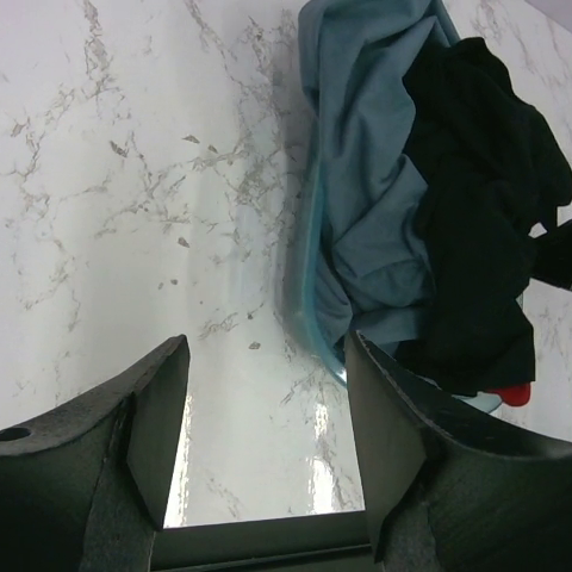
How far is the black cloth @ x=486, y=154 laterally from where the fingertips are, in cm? Approximately 16.7cm to the right.
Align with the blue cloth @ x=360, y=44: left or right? right
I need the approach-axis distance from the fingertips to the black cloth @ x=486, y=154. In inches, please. Roughly 8.7in.
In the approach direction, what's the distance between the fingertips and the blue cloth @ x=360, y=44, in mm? 277mm in the pointing direction.
